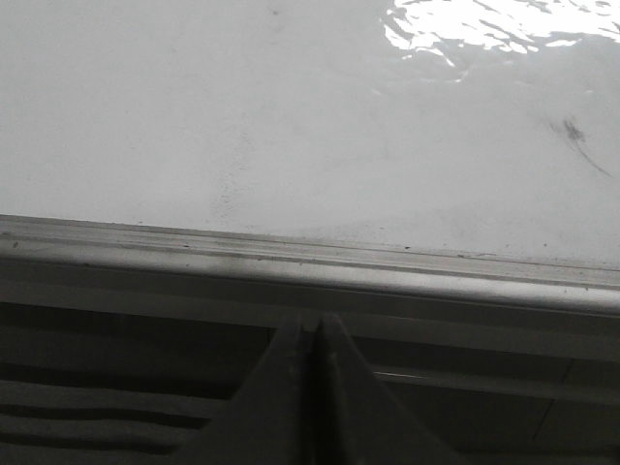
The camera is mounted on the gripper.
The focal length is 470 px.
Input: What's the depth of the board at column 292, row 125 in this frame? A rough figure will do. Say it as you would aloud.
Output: twenty-three centimetres
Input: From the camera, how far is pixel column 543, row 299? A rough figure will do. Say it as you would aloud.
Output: twenty centimetres
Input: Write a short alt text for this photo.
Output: A scuffed, glossy white surface with a metal edge sits above a dark, shadowy area.
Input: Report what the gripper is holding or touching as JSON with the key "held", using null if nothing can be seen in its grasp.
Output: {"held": null}
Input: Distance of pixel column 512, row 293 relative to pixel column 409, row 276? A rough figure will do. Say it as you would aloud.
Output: four centimetres
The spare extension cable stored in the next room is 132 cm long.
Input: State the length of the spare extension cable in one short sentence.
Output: The spare extension cable is 132 cm long.
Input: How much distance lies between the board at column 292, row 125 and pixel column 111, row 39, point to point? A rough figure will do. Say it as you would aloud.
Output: ten centimetres
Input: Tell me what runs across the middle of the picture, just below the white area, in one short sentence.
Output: It is a silvery metal strip or rail along the edge of the white surface.
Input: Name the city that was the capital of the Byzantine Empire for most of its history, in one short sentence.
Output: The capital of the Byzantine Empire for most of its history was Constantinople.
